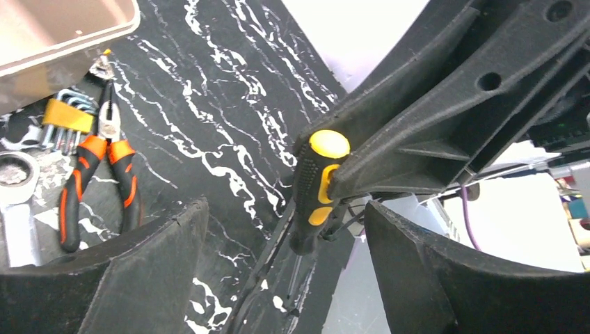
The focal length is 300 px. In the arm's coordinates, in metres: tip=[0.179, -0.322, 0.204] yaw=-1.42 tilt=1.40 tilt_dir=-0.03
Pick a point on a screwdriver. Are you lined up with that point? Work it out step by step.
Screwdriver: pixel (313, 188)
Going straight down, the gripper lands at: (284, 205)
Error right in the picture ~ 0.000 m
Error up in the picture ~ 0.003 m
Picture right, in the arm's axes = (cos(yaw), sin(yaw)) = (cos(-1.42), sin(-1.42)) = (0.150, -0.989)
Picture up, in the arm's axes = (-sin(yaw), cos(yaw)) = (0.989, 0.150)
Move = error right * picture right + error up * picture up = 0.000 * (0.150, -0.989) + 0.003 * (0.989, 0.150) = (0.003, 0.000) m
Goal = tip + move = (0.179, -0.322) + (0.003, 0.000) = (0.182, -0.322) m
Distance to move = sqrt(0.003**2 + 0.000**2) = 0.003 m
Lined up (within 0.02 m)? 0.003 < 0.02, so yes
